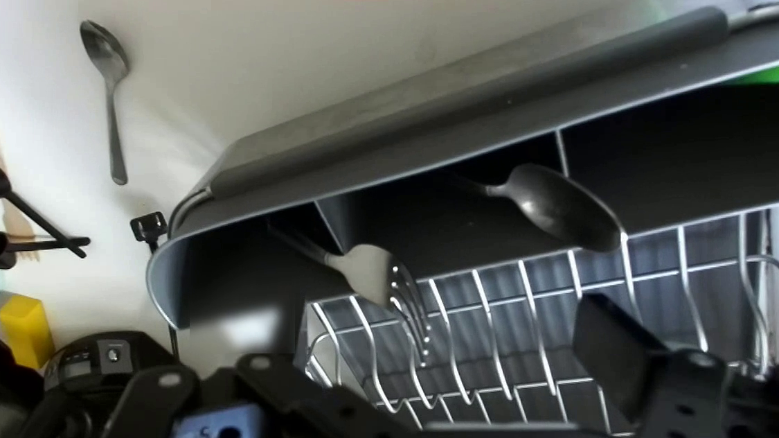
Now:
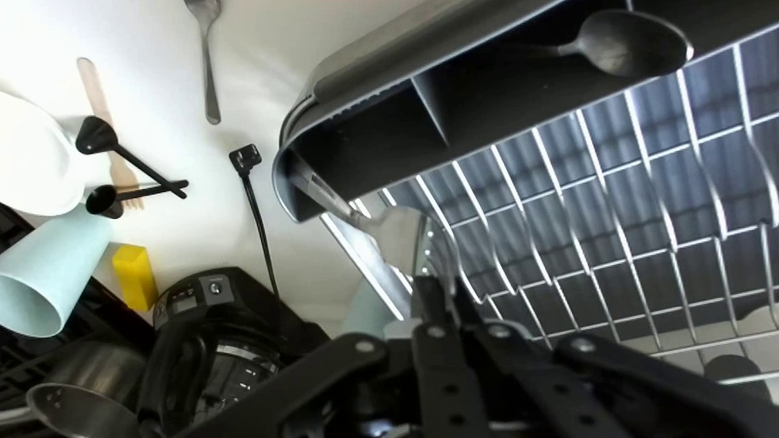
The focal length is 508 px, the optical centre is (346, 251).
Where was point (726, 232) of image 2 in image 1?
hidden
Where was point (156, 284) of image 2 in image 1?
[52, 339]
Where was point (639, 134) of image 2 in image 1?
[573, 262]
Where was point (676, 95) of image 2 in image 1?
hidden
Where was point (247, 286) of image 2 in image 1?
[149, 356]
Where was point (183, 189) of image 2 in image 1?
[83, 247]
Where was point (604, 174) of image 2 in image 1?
[535, 297]
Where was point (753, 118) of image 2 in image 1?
[689, 265]
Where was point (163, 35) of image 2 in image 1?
[66, 84]
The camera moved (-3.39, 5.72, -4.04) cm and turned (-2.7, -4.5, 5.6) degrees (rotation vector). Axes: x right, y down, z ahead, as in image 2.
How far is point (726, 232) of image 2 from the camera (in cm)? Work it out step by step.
In image 1: hidden, so can't triangulate
Depth ≈ 39.1 cm
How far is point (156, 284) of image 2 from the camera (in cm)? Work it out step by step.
In image 1: (52, 339)
Lens distortion: small
With the camera's turn undone = (52, 339) rotated by (2.7, 4.5, -5.6) degrees = (113, 337)
Parallax in y = 337 - 284 = 53 px
Pixels from centre = 337 - 251 = 86 px
Depth = (focal length * move down - pixels from centre * move ahead) / parallax = (508 * 5.72 - 86 * (-4.04)) / 53 = (2905.76 - (-347.44)) / 53 = 3253.2 / 53 = 61.4 cm
